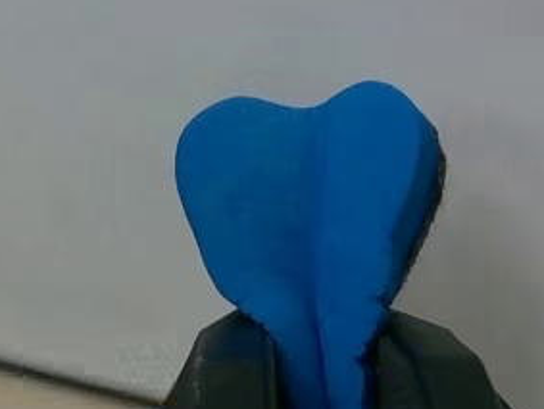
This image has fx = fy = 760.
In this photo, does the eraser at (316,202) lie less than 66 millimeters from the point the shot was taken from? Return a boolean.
false

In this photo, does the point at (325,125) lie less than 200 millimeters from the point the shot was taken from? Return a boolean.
true

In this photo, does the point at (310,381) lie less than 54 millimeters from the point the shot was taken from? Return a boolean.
false

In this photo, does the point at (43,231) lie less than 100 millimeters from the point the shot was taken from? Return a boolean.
false

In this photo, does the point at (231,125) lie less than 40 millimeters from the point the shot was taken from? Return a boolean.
false

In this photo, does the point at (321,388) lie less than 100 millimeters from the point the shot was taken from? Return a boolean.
true

